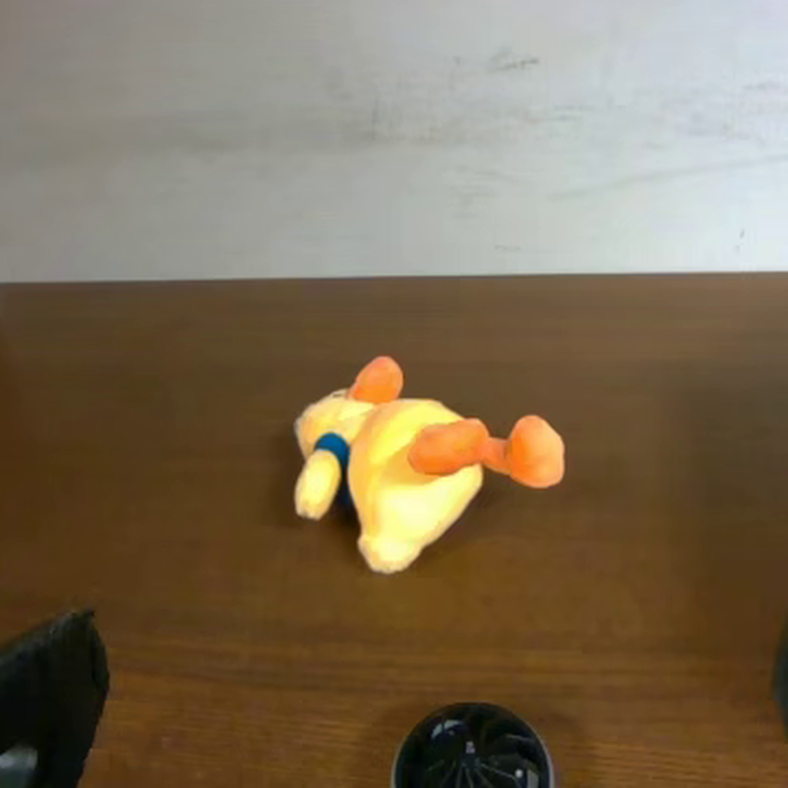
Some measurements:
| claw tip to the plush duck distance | 225 mm. |
